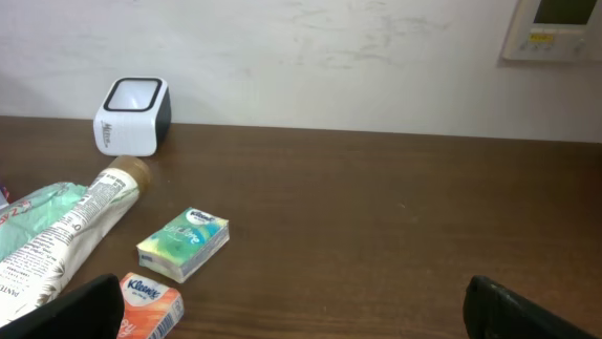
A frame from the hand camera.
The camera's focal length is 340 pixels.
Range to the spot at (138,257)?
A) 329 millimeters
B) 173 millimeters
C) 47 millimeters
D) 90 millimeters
A
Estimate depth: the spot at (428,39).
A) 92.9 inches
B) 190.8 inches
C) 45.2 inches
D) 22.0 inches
D
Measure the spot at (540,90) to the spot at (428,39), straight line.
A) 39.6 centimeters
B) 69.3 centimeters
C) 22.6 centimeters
C
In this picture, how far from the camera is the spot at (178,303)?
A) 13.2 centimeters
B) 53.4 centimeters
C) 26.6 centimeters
C
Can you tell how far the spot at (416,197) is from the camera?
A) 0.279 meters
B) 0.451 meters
B
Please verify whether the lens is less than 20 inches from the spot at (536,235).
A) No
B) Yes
B
